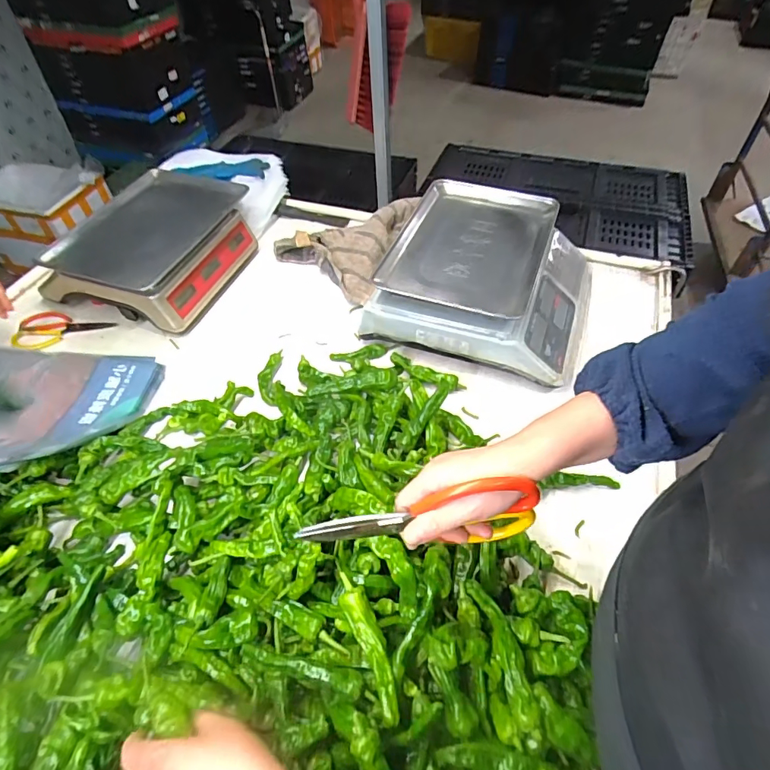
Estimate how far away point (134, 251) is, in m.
0.86
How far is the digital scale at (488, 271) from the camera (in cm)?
81.6
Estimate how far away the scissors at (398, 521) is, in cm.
40.9
